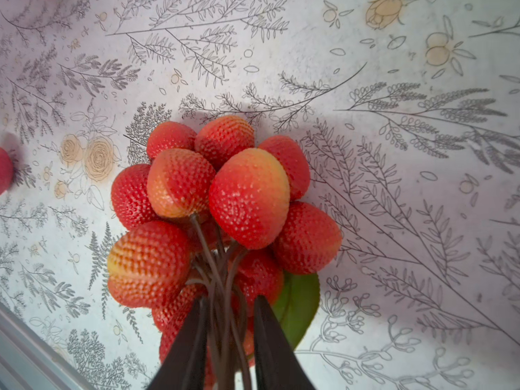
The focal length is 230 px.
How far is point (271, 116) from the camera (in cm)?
15.9
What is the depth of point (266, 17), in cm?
16.3
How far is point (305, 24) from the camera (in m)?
0.153
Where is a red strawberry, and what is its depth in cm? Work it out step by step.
Position in the image: (307, 244)
Edges: (294, 273), (321, 210)
Span in pixels = √((321 - 294)² + (273 - 210)²) = 69 px
Physical span ≈ 3.2 cm
Depth = focal length · physical span / span in pixels = 230 · 3.2 / 69 = 10.7 cm
